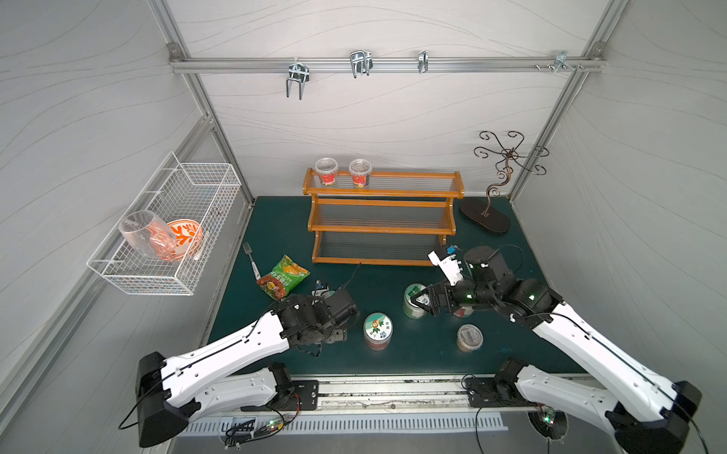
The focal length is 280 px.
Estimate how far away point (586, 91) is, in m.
0.874
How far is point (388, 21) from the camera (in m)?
0.766
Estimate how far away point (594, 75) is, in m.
0.847
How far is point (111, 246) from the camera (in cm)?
58.5
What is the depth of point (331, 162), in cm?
85.5
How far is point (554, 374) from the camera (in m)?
0.604
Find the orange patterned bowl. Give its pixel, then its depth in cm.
(188, 234), 69.0 cm
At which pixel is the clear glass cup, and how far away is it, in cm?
(141, 229), 48.3 cm
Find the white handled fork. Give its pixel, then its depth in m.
(248, 249), 1.064 m
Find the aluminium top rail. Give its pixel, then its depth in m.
(176, 64), 0.799 m
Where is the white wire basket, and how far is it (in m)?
(164, 242), 0.564 m
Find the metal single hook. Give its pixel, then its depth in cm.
(423, 64), 80.4 cm
